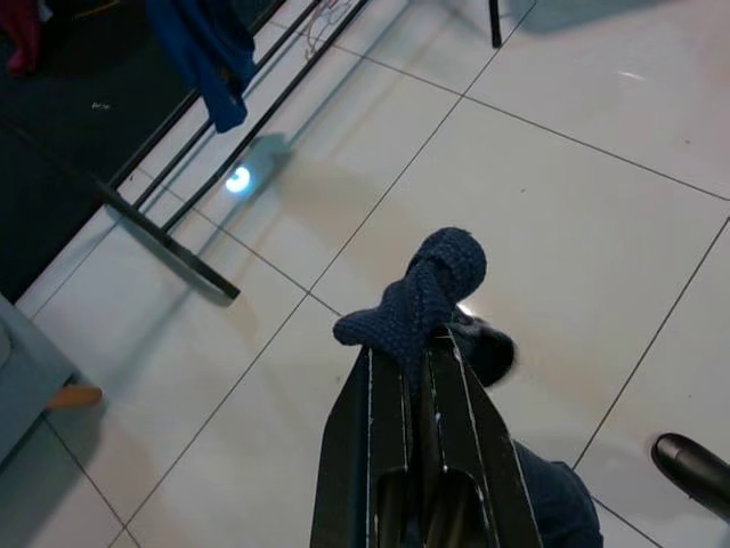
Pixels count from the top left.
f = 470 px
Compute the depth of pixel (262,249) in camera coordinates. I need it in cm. 103.1 centimeters.
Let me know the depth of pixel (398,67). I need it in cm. 112.6 centimeters.
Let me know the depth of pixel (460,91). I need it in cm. 105.6 centimeters.
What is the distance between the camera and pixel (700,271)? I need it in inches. 31.9 inches.
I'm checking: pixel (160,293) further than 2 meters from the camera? No.
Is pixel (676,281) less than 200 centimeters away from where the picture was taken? Yes.
